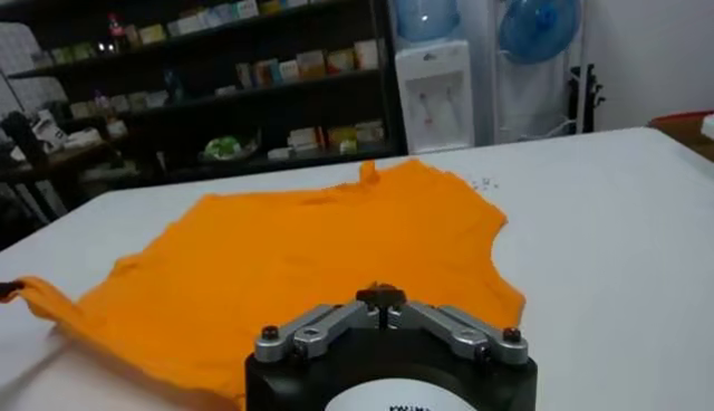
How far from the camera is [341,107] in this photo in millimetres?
2028

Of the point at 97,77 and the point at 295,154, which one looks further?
the point at 97,77

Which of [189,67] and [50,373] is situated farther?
[189,67]

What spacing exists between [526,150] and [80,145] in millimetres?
1969

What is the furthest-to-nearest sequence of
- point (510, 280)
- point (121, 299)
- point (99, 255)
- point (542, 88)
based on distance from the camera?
1. point (542, 88)
2. point (99, 255)
3. point (121, 299)
4. point (510, 280)

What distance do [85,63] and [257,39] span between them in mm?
987

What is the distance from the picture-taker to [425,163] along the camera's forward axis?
0.667 m

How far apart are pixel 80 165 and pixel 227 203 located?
2.493 meters

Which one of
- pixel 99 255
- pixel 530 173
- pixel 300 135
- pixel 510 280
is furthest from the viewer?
pixel 300 135

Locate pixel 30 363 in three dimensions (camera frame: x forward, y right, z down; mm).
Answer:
(401, -365, 172)

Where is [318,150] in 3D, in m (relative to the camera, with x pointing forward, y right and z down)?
(1.986, -0.233, -0.307)

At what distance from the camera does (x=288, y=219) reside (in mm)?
581

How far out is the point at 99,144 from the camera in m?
1.705

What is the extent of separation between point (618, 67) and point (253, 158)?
1888mm

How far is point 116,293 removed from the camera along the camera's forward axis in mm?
484

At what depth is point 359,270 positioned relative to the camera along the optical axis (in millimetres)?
426

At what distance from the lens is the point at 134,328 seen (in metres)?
0.413

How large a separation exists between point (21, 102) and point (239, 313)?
2.800m

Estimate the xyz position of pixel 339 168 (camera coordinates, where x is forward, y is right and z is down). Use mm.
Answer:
(734, -44, -78)

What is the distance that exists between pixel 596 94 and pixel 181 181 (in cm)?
244.5

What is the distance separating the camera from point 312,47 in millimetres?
1923

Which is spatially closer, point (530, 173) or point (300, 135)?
point (530, 173)

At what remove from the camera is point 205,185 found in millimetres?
813
